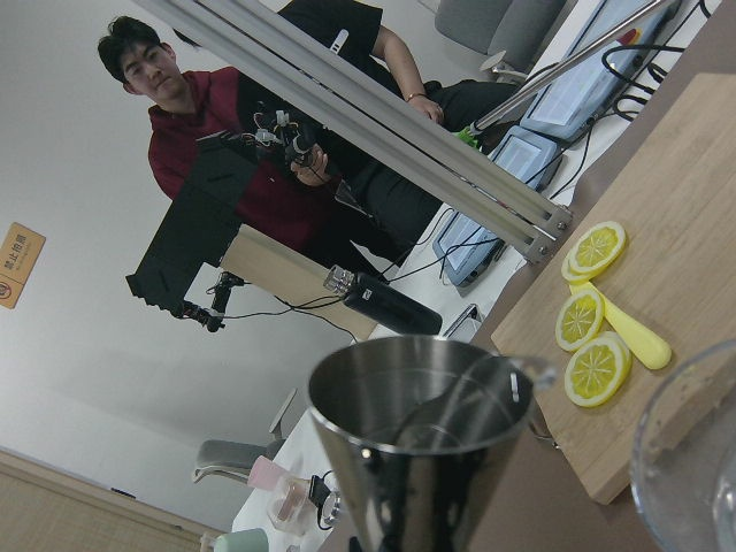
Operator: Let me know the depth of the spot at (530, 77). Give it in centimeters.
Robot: 114.8 centimeters.
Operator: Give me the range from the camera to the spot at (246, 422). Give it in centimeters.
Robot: 282.3 centimeters.
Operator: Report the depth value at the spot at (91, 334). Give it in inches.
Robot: 101.0 inches.
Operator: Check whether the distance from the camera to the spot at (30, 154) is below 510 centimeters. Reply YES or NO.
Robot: YES.
